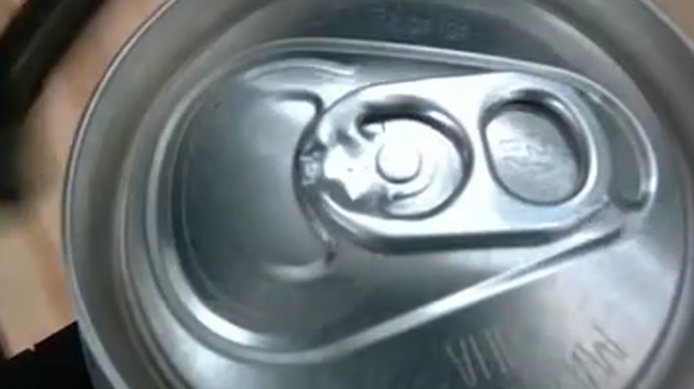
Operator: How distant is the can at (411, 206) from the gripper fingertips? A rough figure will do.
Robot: Straight-line range from the fingertips to the can at (411, 206): 5 centimeters.
